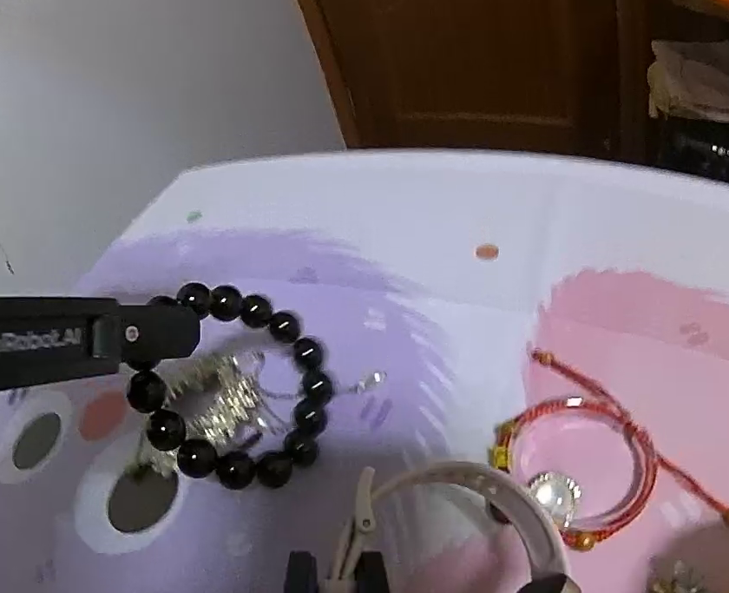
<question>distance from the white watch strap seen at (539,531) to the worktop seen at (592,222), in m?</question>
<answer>about 0.202 meters</answer>
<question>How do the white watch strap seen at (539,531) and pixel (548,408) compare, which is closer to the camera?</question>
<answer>the white watch strap seen at (539,531)</answer>
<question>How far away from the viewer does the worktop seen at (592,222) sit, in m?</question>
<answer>about 0.290 meters</answer>
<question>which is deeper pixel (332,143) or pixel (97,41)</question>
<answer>pixel (332,143)</answer>
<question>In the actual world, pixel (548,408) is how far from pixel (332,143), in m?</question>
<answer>about 1.575 meters</answer>
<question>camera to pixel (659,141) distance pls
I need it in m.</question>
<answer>about 0.996 meters</answer>
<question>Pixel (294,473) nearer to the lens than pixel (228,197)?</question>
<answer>yes</answer>
